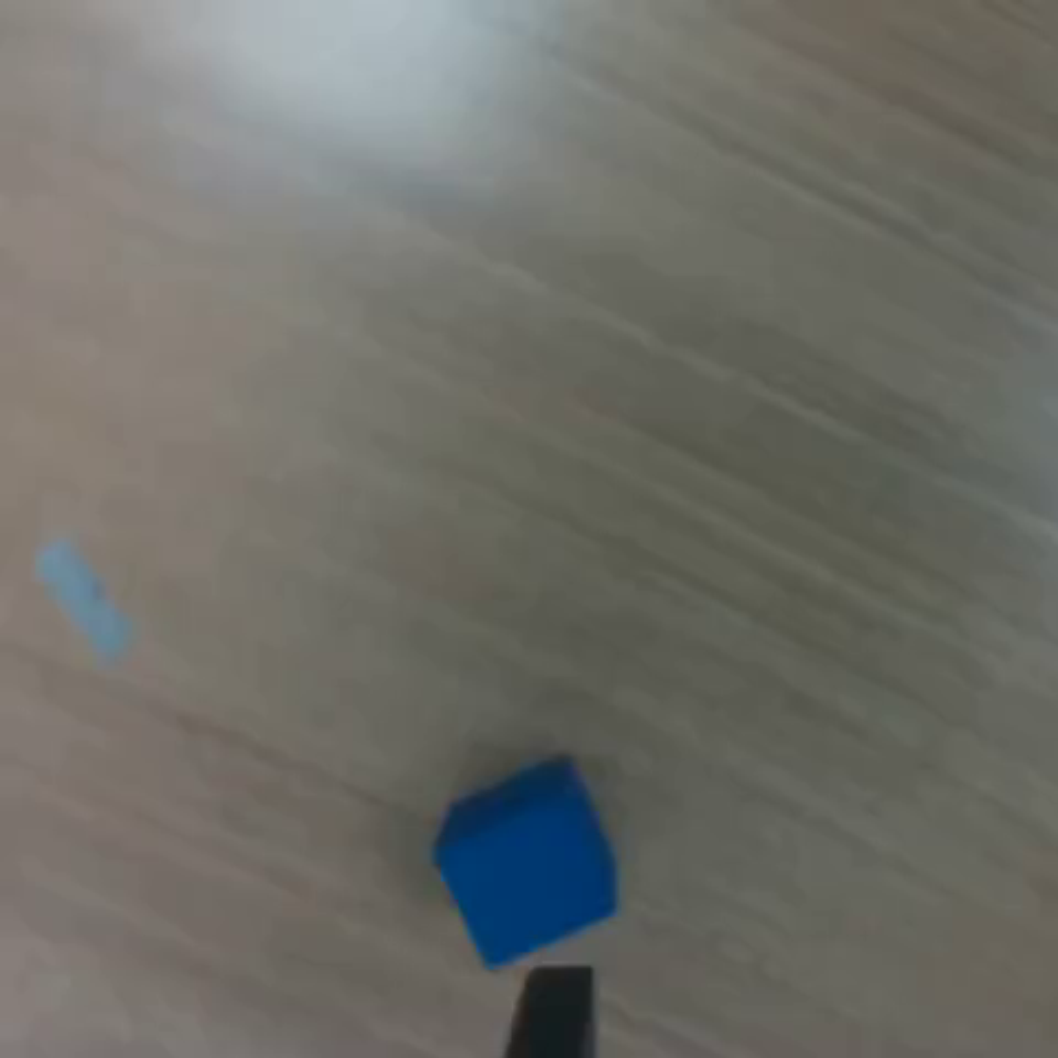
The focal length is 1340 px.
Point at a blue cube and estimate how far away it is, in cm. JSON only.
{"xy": [525, 865], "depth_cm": 24.1}
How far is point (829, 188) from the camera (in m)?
0.253
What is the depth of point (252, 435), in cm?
25.2
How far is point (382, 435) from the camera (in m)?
0.254
